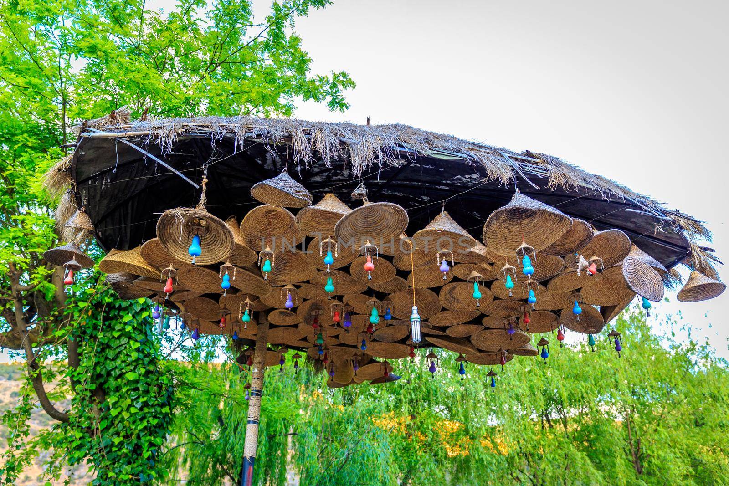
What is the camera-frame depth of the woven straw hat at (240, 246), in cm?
358.4
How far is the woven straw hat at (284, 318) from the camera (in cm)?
484.8
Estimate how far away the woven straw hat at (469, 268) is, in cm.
390.6
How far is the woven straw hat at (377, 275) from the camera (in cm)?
388.7
